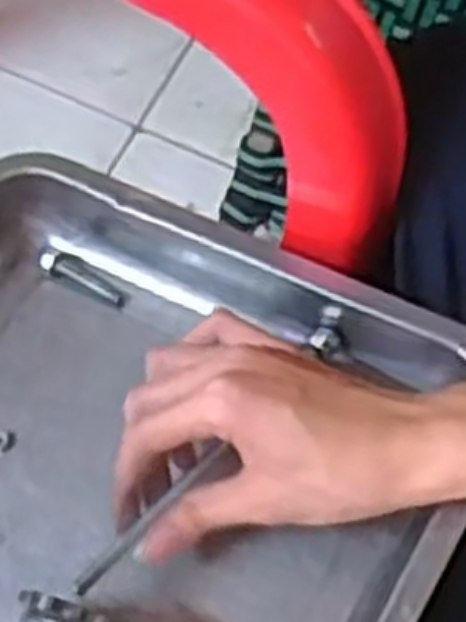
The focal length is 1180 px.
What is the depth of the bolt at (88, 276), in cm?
61.1
